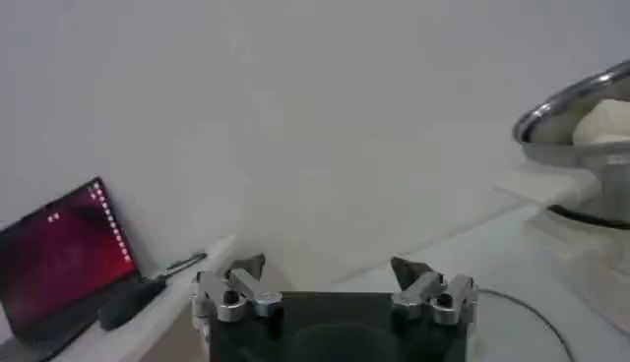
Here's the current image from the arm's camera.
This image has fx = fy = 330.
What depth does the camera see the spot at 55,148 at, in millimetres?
approximately 739 millimetres

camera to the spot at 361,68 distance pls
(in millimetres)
approximately 613 millimetres

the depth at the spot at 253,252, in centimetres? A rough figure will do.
approximately 74 centimetres

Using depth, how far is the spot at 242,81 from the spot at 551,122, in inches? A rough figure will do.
approximately 20 inches

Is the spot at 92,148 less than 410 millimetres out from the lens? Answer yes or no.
no

